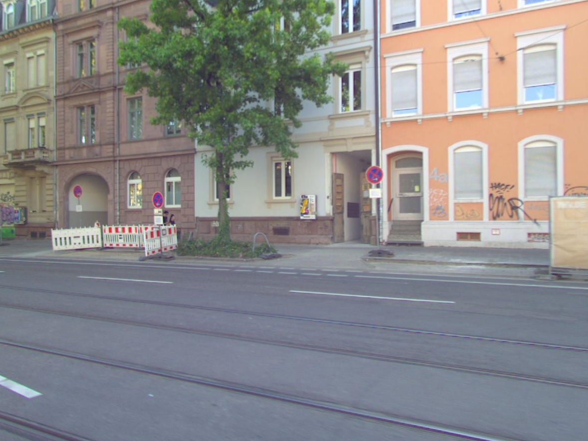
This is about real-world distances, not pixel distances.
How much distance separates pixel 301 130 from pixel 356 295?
1324 cm

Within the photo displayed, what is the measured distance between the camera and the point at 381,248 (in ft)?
65.9

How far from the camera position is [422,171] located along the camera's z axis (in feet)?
68.8

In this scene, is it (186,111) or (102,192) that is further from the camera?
(102,192)

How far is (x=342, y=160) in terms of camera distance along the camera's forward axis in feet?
75.7

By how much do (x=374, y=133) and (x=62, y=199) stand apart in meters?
18.6

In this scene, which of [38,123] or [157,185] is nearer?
[157,185]

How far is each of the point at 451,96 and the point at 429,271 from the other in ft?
26.4

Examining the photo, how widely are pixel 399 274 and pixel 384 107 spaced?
8.87 meters

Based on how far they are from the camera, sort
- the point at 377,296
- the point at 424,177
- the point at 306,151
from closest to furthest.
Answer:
1. the point at 377,296
2. the point at 424,177
3. the point at 306,151

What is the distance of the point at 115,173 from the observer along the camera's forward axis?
26.5m

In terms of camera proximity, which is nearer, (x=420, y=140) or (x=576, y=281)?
(x=576, y=281)

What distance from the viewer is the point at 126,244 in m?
21.7

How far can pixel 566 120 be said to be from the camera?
59.3 feet

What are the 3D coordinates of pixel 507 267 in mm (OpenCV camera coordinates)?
(6109, 1307, 15217)

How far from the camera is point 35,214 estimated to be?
95.5ft

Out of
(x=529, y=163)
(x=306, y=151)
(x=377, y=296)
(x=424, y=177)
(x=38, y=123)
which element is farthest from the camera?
(x=38, y=123)

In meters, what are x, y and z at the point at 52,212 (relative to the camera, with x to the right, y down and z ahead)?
(-14.39, -0.42, 28.44)

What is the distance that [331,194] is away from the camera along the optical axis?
71.4 feet

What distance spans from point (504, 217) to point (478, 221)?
86 cm

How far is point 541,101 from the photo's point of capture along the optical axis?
60.9 ft

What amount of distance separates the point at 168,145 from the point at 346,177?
9.09 metres

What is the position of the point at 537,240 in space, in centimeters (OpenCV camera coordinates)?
(846, 65, 1856)
